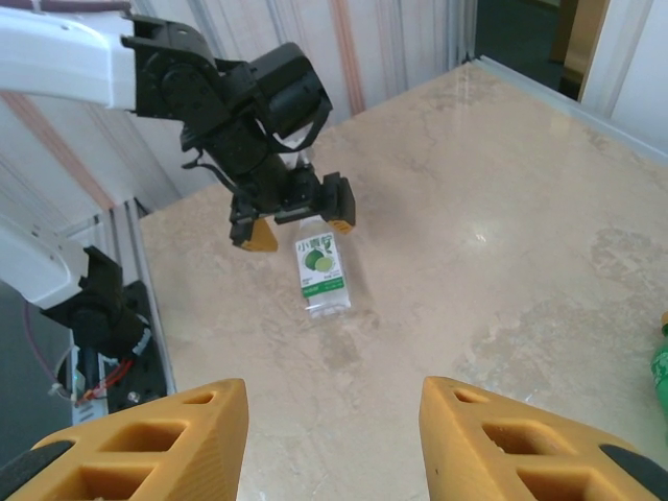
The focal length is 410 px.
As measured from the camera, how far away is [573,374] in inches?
16.35

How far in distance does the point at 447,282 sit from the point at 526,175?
0.220 m

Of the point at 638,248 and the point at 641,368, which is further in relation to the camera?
the point at 638,248

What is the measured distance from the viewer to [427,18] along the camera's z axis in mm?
788

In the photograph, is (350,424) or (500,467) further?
(350,424)

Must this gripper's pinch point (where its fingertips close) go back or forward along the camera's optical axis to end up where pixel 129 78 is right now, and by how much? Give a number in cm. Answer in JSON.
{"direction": "forward", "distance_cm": 20.3}

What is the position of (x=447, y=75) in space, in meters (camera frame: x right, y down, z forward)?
(0.229, -0.341, 0.809)

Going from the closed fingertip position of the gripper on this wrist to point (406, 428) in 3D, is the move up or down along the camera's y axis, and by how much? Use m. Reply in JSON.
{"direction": "down", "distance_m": 0.150}

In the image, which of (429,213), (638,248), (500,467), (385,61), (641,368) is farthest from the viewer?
(385,61)

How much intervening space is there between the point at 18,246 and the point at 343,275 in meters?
0.335

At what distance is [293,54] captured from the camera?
0.356 meters

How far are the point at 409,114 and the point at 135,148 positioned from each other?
49.2 cm

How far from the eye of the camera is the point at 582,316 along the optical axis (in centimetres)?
45.0

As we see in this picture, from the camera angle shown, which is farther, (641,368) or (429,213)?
(429,213)

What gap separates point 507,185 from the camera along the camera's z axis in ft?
1.951

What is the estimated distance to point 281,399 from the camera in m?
0.465

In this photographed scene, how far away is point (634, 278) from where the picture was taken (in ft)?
1.526

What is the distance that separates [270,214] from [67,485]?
15.76 inches

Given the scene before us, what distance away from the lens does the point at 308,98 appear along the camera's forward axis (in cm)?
36.4

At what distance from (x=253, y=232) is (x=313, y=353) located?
16.2 centimetres

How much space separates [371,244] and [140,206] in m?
0.470

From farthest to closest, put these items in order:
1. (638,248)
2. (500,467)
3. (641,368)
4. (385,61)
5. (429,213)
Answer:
(385,61) → (429,213) → (638,248) → (641,368) → (500,467)

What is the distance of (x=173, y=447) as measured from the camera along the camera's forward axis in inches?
2.47

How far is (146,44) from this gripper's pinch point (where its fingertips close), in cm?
29.1

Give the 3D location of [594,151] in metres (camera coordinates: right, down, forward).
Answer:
(0.387, -0.142, 0.600)

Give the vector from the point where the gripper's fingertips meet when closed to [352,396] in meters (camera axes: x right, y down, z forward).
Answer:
(0.022, 0.128, 0.356)

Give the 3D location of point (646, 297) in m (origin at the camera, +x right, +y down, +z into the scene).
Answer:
(0.347, 0.055, 0.449)
